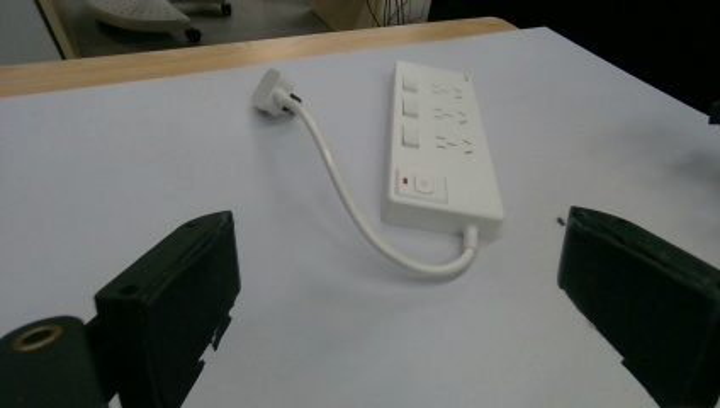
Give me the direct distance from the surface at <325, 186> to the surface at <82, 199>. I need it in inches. 6.6 in
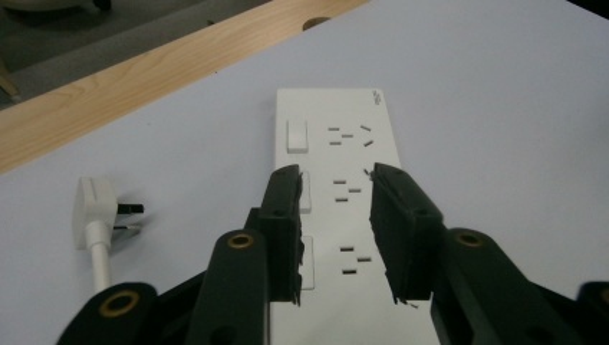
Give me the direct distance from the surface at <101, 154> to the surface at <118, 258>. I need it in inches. 3.5 in
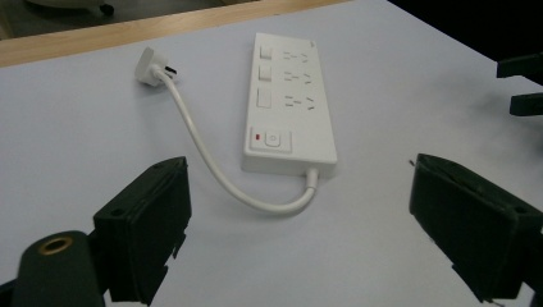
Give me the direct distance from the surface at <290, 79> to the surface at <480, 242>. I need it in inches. 10.8 in
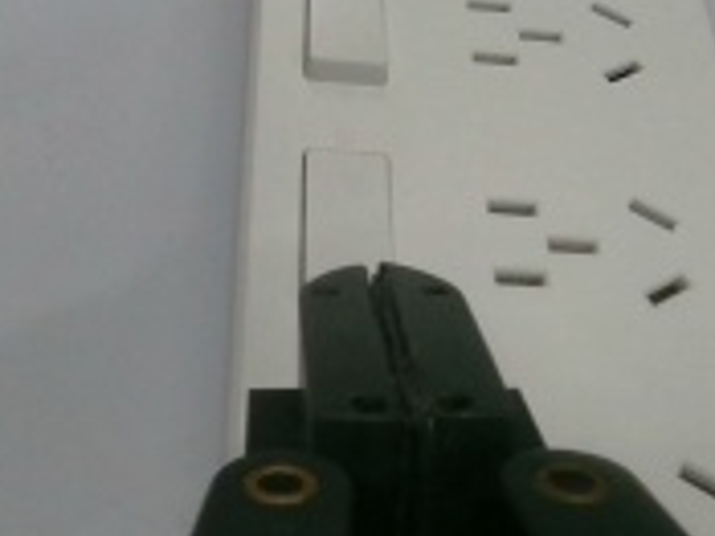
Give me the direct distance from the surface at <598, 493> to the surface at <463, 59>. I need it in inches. 4.0 in
